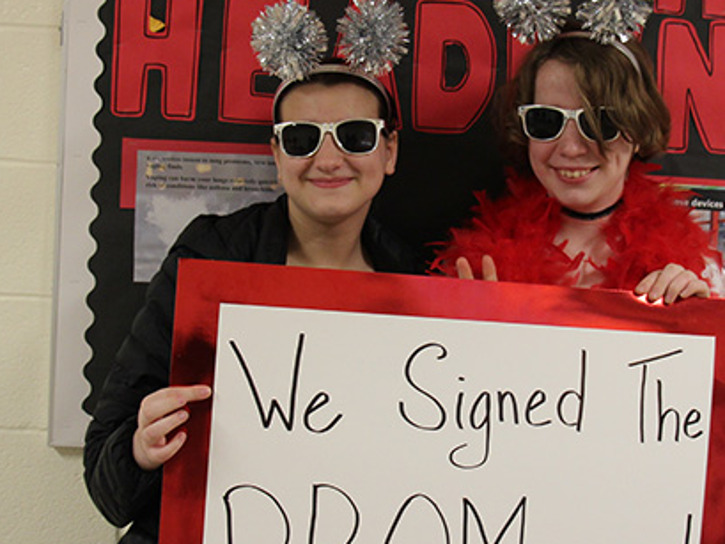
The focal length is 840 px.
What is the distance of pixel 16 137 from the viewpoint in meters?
1.38

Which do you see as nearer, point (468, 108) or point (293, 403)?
point (293, 403)

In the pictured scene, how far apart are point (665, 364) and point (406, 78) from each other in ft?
2.07

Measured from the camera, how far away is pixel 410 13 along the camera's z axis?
132 centimetres

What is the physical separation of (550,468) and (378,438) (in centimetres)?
20

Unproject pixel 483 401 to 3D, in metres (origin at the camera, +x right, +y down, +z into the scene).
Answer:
(0.14, 0.15, 0.94)

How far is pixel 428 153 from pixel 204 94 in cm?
35

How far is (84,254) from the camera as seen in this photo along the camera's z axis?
1350 millimetres

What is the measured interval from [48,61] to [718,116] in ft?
3.45

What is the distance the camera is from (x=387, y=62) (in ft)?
3.80

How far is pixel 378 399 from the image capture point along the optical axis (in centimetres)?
94

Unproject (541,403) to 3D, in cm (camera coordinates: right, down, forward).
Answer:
(20, 15, 94)

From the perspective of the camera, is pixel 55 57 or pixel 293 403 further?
pixel 55 57

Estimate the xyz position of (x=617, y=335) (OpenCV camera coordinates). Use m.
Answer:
(0.29, 0.07, 0.94)

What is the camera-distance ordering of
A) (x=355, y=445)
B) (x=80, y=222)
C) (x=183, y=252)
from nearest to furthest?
(x=355, y=445), (x=183, y=252), (x=80, y=222)

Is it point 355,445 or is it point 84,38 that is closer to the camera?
point 355,445

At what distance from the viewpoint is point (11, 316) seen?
1.39 metres

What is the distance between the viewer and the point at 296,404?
94 cm

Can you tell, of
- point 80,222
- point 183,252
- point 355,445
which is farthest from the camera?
point 80,222

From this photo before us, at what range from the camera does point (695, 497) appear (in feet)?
3.07

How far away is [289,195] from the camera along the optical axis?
1.15 meters

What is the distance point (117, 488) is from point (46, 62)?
70 cm

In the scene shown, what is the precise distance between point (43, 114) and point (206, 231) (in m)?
0.40
